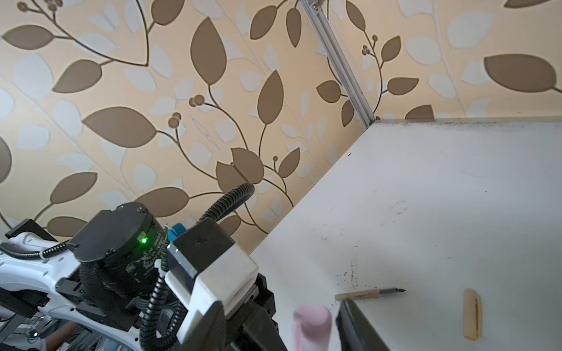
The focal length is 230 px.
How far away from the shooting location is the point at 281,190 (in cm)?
80.2

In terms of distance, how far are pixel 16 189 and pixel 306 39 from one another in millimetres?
844

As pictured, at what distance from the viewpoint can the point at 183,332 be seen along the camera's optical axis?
0.157m

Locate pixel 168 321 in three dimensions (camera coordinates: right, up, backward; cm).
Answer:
(-9.5, -11.7, -19.5)

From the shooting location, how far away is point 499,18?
0.408 m

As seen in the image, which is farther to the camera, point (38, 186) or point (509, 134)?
point (38, 186)

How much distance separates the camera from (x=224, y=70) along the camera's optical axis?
665 mm

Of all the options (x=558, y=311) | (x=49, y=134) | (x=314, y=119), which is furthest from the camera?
(x=314, y=119)

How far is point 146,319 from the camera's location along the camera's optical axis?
0.153m

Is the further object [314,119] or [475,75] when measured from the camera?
[314,119]

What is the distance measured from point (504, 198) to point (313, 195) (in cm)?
43.3

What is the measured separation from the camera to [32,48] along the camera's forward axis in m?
0.511

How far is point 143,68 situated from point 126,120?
0.132m

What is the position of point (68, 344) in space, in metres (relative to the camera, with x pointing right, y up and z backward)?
(-0.957, -0.714, -1.035)

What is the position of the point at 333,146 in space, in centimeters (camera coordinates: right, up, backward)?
(19.2, 10.0, -84.8)

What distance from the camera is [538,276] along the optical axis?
28.3cm

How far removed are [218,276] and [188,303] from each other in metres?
0.033

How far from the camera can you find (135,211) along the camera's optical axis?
20.1 cm

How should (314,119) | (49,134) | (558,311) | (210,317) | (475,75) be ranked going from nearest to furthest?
(210,317) → (558,311) → (475,75) → (49,134) → (314,119)

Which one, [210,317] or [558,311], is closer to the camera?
[210,317]

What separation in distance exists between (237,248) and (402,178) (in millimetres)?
512

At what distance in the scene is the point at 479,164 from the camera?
44.3cm

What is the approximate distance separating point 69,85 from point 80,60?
0.060 m
